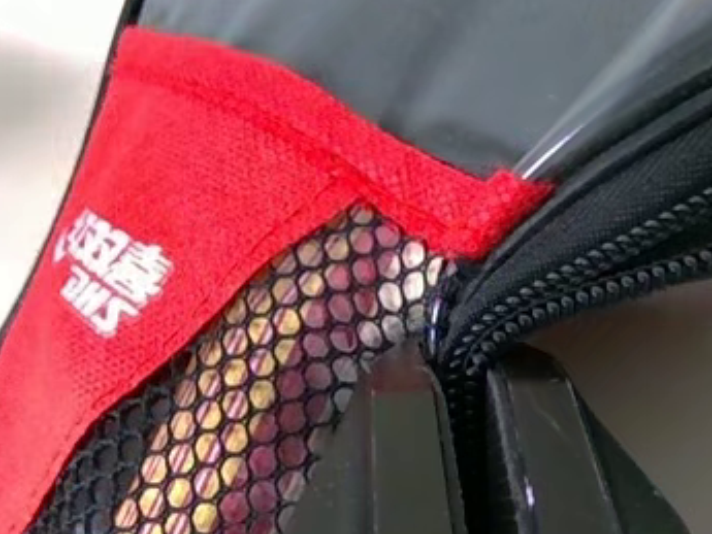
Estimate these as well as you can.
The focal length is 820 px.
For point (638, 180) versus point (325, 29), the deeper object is point (325, 29).
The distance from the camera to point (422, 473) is seven centimetres.
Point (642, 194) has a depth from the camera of eight centimetres.
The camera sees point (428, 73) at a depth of twelve centimetres.
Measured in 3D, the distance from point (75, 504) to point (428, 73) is eight centimetres.
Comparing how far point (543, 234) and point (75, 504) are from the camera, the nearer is point (543, 234).
